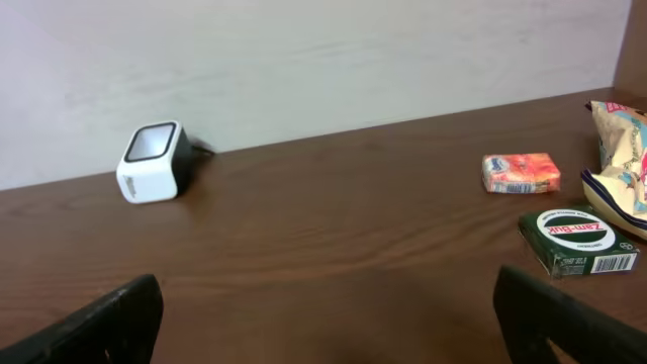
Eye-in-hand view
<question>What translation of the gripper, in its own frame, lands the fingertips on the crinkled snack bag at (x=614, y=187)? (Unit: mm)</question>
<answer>264 right, then 56 down, then 194 forward</answer>
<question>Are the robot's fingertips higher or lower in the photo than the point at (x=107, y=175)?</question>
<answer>Lower.</answer>
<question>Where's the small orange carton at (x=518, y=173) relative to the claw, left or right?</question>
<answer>right</answer>
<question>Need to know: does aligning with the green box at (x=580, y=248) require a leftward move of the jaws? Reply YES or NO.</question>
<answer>NO.</answer>
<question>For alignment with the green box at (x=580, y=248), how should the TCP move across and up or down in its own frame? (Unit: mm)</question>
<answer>223 right, then 98 down</answer>
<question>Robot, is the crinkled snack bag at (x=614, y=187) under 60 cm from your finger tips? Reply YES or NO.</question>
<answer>YES.</answer>
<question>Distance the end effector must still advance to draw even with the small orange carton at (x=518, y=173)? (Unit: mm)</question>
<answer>285</answer>
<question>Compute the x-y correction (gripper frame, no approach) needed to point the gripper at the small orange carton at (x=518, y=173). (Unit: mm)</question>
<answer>232 right, then 81 down</answer>
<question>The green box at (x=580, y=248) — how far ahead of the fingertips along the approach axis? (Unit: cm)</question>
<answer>16.0</answer>
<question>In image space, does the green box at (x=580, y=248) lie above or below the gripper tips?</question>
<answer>Above.</answer>
